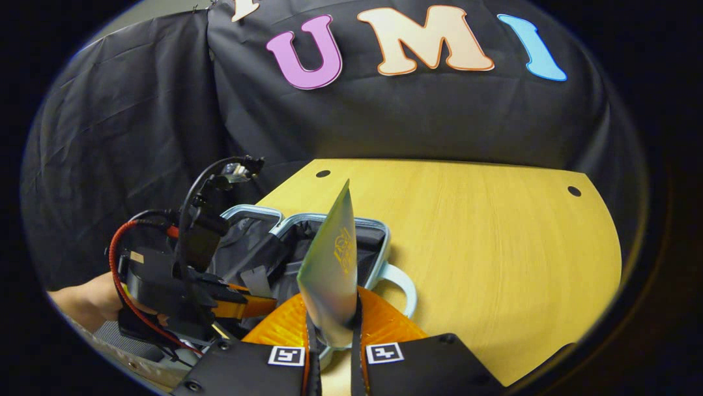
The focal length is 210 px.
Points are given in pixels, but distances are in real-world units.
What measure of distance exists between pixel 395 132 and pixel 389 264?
502mm

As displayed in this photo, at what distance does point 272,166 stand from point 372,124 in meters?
0.52

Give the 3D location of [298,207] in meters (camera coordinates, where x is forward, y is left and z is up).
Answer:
(0.609, 0.160, -0.034)

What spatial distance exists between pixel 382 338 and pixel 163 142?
1.06 m

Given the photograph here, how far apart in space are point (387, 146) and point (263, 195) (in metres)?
0.72

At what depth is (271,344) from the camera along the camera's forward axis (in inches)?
2.62

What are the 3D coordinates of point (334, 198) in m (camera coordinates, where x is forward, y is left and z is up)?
(0.605, 0.049, -0.002)

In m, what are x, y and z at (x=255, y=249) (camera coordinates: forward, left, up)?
(0.388, 0.197, -0.122)

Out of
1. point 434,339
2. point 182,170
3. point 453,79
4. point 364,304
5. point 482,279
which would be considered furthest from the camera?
point 182,170

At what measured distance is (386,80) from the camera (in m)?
0.55

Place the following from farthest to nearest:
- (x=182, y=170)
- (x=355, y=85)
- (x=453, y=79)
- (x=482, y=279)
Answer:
(x=182, y=170), (x=355, y=85), (x=453, y=79), (x=482, y=279)

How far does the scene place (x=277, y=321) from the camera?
0.09 meters

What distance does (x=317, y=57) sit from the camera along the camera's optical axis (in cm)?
54.7

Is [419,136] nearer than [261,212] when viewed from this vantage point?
No

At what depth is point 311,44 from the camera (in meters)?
0.52

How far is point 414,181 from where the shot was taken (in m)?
0.59

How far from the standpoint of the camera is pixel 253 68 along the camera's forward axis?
0.63 metres

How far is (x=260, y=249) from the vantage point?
15.34 inches

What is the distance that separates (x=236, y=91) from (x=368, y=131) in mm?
630

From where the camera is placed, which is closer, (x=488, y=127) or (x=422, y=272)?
(x=422, y=272)

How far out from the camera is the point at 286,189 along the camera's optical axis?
73.0 cm

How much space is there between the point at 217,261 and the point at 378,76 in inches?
30.03
